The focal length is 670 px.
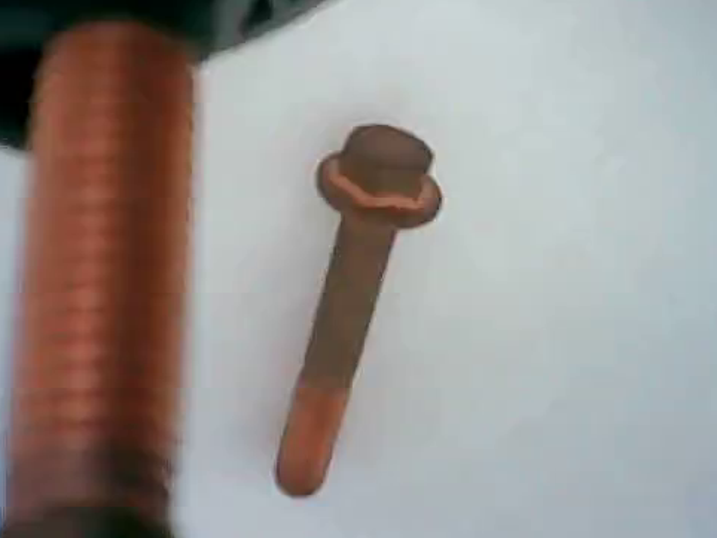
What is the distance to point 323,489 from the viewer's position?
223 millimetres

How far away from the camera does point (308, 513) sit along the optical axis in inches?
8.64

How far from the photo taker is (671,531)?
21.5 cm

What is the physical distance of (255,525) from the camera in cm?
21.7

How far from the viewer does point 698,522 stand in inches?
8.53

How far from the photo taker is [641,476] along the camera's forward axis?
224 millimetres

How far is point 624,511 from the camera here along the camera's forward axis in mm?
219

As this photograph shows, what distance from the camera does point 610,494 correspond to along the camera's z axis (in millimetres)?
221

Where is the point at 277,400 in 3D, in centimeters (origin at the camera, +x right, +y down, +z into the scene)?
(-2.9, 4.6, 23.7)

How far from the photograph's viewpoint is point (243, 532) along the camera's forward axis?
0.709ft

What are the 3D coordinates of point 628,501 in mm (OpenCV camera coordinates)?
(86, 74, 220)

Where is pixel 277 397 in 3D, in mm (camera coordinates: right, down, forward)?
(-29, 45, 238)
